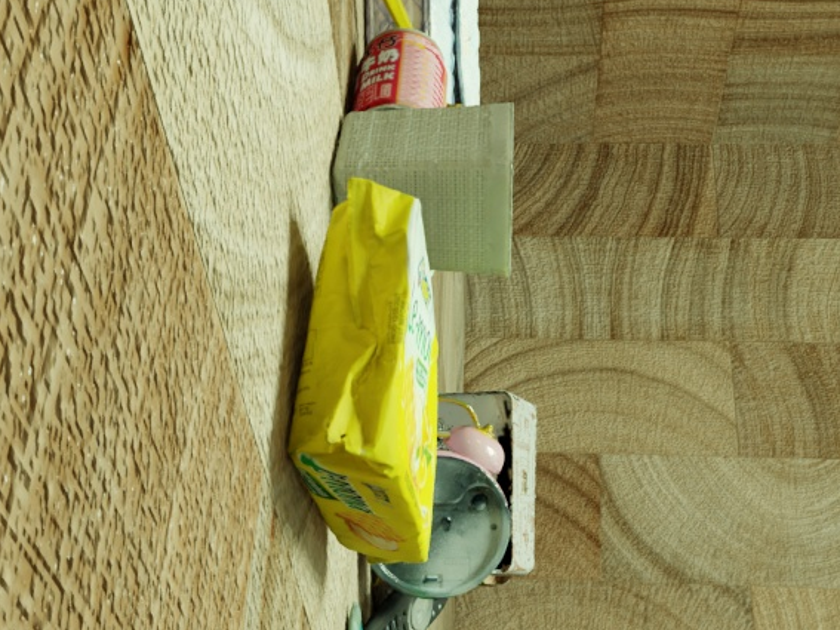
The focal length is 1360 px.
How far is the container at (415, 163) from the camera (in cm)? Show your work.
Opposite edges: (332, 189), (513, 189)
True size: about 11.9 cm
Size in pixels = 513 - 332 = 181 px
Distance from the camera = focal length * true size / size in pixels = 1360 * 11.9 / 181 = 89.4 cm
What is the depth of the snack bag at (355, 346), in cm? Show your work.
Opposite edges: (375, 183), (358, 553)
True size: about 21.5 cm
Size in pixels = sqrt((375 - 358)^2 + (553 - 183)^2) = 370 px
Distance from the camera = focal length * true size / size in pixels = 1360 * 21.5 / 370 = 79.0 cm
